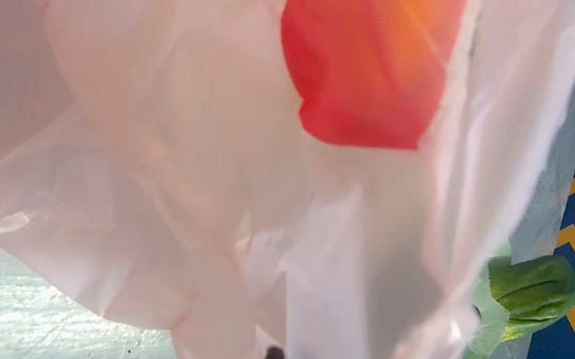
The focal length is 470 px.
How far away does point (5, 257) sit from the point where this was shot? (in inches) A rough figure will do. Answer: 8
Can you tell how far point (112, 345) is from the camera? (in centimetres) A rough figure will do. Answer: 24
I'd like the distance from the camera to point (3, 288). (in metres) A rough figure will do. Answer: 0.20
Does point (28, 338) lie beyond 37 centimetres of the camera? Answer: No.
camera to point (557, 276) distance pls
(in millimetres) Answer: 376
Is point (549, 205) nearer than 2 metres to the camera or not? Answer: Yes.
